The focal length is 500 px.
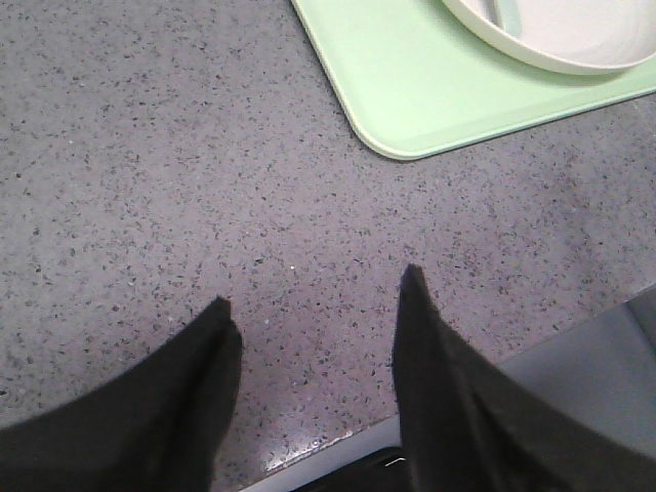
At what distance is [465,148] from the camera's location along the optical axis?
0.332m

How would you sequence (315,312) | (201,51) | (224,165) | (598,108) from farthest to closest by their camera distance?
(598,108), (201,51), (224,165), (315,312)

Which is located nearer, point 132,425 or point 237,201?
point 132,425

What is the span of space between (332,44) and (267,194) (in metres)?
0.122

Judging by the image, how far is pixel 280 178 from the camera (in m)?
0.292

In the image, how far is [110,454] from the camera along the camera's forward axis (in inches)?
2.46

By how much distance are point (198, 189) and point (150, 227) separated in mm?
33

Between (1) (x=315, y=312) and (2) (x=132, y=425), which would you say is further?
(1) (x=315, y=312)

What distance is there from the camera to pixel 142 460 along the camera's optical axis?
0.069 meters

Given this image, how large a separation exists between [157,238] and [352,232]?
0.348 ft

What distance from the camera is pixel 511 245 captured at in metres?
0.310

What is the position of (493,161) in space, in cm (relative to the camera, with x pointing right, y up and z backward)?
(10.9, 4.1, -33.3)

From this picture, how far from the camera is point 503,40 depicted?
33.9cm

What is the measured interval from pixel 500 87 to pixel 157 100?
0.231 metres

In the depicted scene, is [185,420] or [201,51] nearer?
[185,420]

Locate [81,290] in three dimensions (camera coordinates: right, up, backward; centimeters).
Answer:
(-11.9, -3.2, -24.3)

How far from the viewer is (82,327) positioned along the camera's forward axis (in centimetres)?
23.7

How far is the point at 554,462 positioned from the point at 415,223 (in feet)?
0.790

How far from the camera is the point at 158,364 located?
0.287ft

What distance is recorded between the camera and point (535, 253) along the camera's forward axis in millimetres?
312

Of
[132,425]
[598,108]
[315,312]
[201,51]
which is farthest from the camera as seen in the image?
[598,108]

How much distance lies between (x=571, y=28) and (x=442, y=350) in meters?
0.389

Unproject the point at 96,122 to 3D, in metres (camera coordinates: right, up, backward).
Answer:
(-0.128, 0.056, -0.280)
